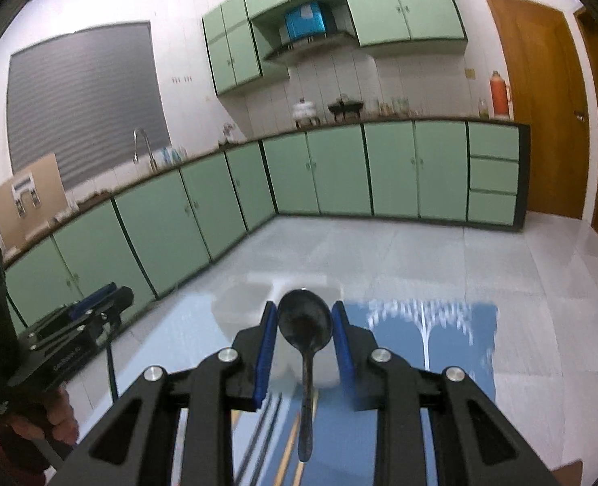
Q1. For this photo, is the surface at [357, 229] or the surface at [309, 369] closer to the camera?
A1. The surface at [309, 369].

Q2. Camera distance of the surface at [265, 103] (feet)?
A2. About 8.0ft.

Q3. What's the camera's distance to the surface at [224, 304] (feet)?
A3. About 1.0ft.

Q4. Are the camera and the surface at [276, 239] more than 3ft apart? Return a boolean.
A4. True

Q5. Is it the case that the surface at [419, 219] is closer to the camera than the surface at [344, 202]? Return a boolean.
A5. True

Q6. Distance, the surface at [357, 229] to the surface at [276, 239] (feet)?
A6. About 2.1ft.

